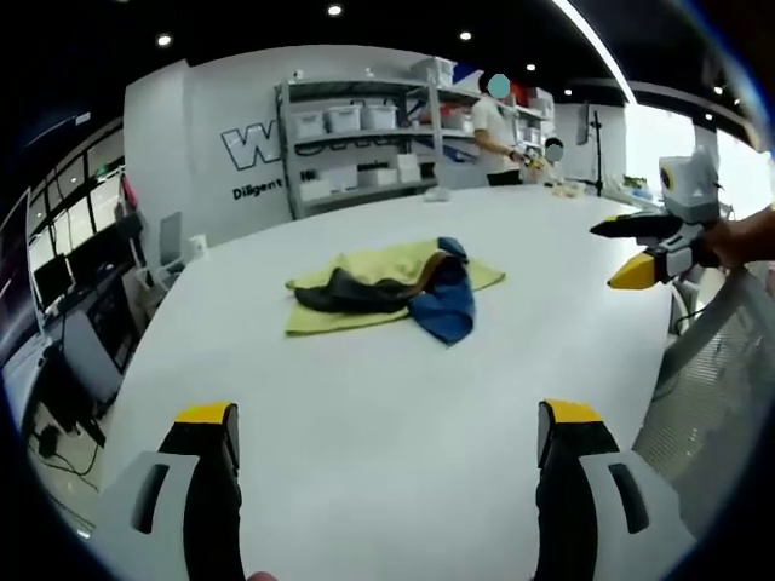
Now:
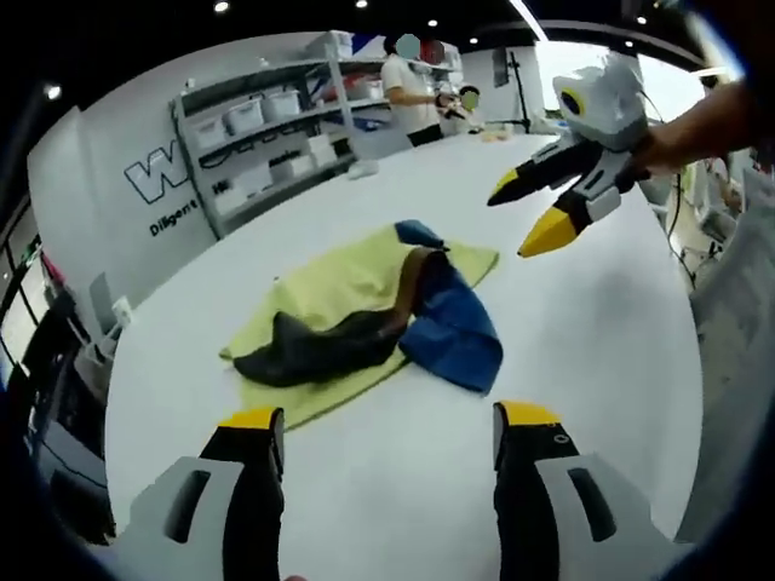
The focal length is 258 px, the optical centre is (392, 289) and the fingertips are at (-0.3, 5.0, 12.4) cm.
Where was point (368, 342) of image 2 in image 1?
[390, 297]
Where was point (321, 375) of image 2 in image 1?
[351, 310]
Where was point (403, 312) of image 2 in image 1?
[418, 288]
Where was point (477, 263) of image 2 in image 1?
[486, 277]
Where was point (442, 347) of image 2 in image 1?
[433, 313]
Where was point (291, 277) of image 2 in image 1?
[353, 253]
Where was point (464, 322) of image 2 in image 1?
[456, 305]
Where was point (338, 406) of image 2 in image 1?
[356, 327]
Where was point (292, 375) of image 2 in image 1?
[334, 304]
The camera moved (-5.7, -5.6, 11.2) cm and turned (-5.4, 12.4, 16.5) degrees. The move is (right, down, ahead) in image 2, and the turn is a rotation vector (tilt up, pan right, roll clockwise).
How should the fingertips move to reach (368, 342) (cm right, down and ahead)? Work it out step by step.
In image 1: (390, 297)
Lens distortion: small
Corrected for the turn = (390, 297) rotated by (5.4, -12.4, -16.5) degrees = (333, 281)
Disparity in y = 281 − 342 = -61 px
Pixels from centre = 281 − 289 = -8 px
Depth = (focal length × move down − pixels from centre × move ahead) / disparity = (258 × (-5.6) − (-8) × 11.2) / (-61) = (-1444.8 − (-89.6)) / (-61) = -1355.2 / (-61) = 22.2 cm
Right of the camera = (x − centre x) × depth / focal length = (368 − 392) × 22.2 / 258 = -2.1 cm
Down from the camera = (y − centre y) × depth / focal length = (342 − 289) × 22.2 / 258 = 4.6 cm
From the fingertips = (right, down, depth) − fingertips = (-2.1, 4.6, 22.2) − (-0.3, 5.0, 12.4) = (-1.8, -0.4, 9.8) cm
If I closed now, would that point be between the fingertips? no
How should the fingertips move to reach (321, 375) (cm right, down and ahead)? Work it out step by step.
In image 1: (351, 310)
Lens distortion: too large to triangulate
Depth by eye ≈ 21.5 cm
Right of the camera ≈ -6.3 cm
Down from the camera ≈ 7.7 cm
From the fingertips = (right, down, depth) − fingertips = (-6.3, 7.7, 21.5) − (-0.3, 5.0, 12.4) = (-6.0, 2.7, 9.1) cm
If I closed now, would that point be between the fingertips? no
